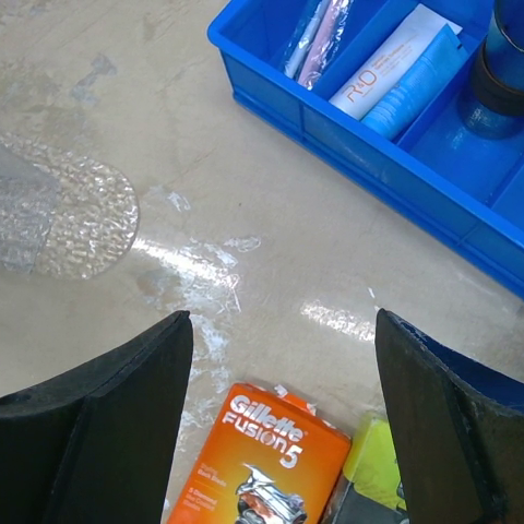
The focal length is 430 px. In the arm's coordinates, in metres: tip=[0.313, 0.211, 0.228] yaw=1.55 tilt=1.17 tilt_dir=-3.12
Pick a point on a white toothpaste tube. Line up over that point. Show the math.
White toothpaste tube: at (393, 59)
Where the gripper would land: (311, 363)
Offset right in the picture ≈ 0.079 m
Offset up in the picture ≈ 0.258 m
Picture right, in the arm's axes = (cos(yaw), sin(yaw)) = (cos(1.55), sin(1.55)) = (0.021, 1.000)
Picture up, in the arm's axes = (-sin(yaw), cos(yaw)) = (-1.000, 0.021)
Move = offset right × picture right + offset up × picture up = 0.079 × (0.021, 1.000) + 0.258 × (-1.000, 0.021) = (-0.256, 0.084) m
Goal = tip + move = (0.313, 0.211) + (-0.256, 0.084) = (0.057, 0.295) m
Distance to move = √((-0.256)² + 0.084²) = 0.269 m
Lined up before the move (within 0.02 m)? 0.269 ≥ 0.02, so no
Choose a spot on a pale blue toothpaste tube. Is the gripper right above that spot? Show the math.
Pale blue toothpaste tube: at (444, 57)
Where the gripper would land: (311, 363)
Offset right in the picture ≈ 0.125 m
Offset up in the picture ≈ 0.260 m
Picture right, in the arm's axes = (cos(yaw), sin(yaw)) = (cos(1.55), sin(1.55)) = (0.021, 1.000)
Picture up, in the arm's axes = (-sin(yaw), cos(yaw)) = (-1.000, 0.021)
Move = offset right × picture right + offset up × picture up = 0.125 × (0.021, 1.000) + 0.260 × (-1.000, 0.021) = (-0.257, 0.130) m
Goal = tip + move = (0.313, 0.211) + (-0.257, 0.130) = (0.056, 0.341) m
Distance to move = √((-0.257)² + 0.130²) = 0.288 m
Lined up (within 0.02 m)? 0.288 ≥ 0.02, so no
